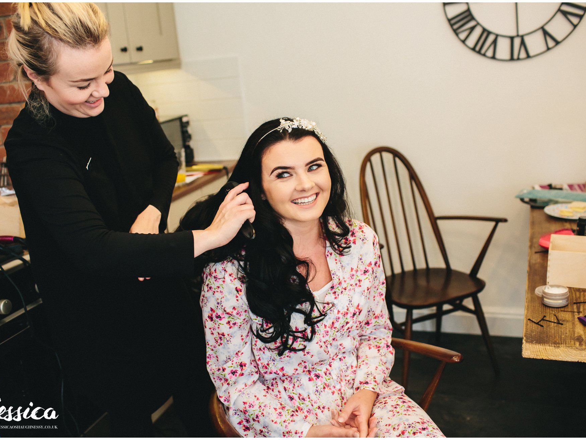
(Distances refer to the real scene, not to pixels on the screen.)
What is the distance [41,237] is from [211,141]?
193 cm

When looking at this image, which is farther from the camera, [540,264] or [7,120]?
[7,120]

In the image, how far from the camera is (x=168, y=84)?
10.2 ft

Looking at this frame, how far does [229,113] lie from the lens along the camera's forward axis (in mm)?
3039

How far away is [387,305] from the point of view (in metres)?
2.46

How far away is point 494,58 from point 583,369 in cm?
155

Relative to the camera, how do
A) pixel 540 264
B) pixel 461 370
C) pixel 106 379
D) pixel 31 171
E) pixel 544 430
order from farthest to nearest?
1. pixel 461 370
2. pixel 544 430
3. pixel 540 264
4. pixel 106 379
5. pixel 31 171

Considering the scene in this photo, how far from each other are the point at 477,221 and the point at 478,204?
93 millimetres

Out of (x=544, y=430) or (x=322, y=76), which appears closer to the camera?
(x=544, y=430)

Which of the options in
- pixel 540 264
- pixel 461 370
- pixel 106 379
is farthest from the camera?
pixel 461 370

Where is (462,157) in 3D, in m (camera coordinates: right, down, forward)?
(0.88, -0.32, 2.69)

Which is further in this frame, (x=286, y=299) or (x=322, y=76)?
(x=322, y=76)

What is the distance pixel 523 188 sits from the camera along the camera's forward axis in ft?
8.64

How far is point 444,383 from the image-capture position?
2473mm

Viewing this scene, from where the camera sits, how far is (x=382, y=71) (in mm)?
2687

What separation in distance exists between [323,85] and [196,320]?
1.64 m

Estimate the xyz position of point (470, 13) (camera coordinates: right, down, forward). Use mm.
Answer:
(854, -992, 2490)

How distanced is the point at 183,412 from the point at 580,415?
1.65m

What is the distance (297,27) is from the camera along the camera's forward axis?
2.76 metres

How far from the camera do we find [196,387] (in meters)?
1.60

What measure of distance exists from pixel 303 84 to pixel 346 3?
463 millimetres

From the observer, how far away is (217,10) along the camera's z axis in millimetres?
2874

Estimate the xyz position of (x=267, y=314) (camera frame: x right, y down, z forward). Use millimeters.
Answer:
(-68, 255, 1392)
